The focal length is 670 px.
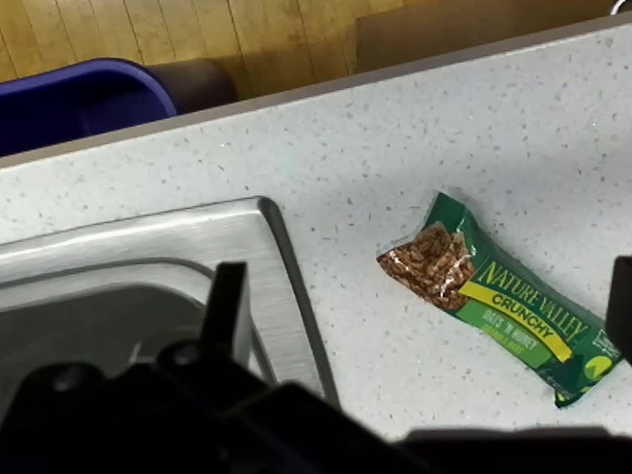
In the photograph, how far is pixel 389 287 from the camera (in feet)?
1.17

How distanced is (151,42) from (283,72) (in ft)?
0.78

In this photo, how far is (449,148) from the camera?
0.33 m

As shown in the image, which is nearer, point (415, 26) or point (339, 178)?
point (339, 178)

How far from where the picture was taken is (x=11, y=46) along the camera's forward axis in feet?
3.83

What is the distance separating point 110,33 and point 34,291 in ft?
2.94

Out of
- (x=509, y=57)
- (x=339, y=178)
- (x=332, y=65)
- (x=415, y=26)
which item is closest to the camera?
(x=509, y=57)

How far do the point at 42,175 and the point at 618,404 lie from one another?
33.3 centimetres

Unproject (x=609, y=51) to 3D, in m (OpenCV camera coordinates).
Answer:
(0.133, -0.084, 0.304)

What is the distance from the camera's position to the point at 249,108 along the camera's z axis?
326 mm

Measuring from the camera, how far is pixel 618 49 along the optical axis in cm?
30.3

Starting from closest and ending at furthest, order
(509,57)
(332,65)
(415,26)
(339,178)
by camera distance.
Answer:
(509,57), (339,178), (415,26), (332,65)

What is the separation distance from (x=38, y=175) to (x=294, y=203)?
133mm

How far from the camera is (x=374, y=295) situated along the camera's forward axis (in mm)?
358

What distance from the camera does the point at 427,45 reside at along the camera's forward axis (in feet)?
2.57

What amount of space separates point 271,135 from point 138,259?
3.95 inches

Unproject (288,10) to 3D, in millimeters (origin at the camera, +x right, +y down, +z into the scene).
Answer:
(-47, -386, 1123)

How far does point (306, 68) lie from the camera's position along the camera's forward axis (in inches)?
45.64

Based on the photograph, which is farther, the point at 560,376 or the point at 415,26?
the point at 415,26

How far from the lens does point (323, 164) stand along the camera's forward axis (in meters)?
0.33

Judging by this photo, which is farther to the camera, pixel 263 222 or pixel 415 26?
pixel 415 26

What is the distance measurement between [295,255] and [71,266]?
0.398ft

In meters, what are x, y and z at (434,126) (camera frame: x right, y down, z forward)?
(0.057, -0.053, 0.321)
